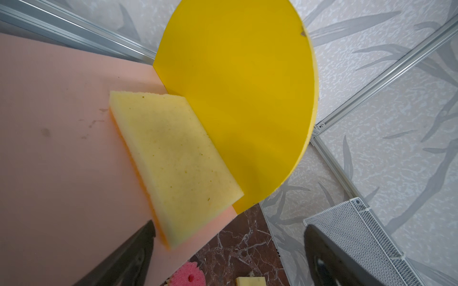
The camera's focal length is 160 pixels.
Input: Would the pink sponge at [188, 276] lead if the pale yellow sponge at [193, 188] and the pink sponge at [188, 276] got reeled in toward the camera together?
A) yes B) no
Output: B
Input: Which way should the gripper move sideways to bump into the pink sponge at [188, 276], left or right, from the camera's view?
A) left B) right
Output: A
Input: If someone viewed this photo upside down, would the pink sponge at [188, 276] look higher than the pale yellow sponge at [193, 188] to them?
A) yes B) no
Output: A
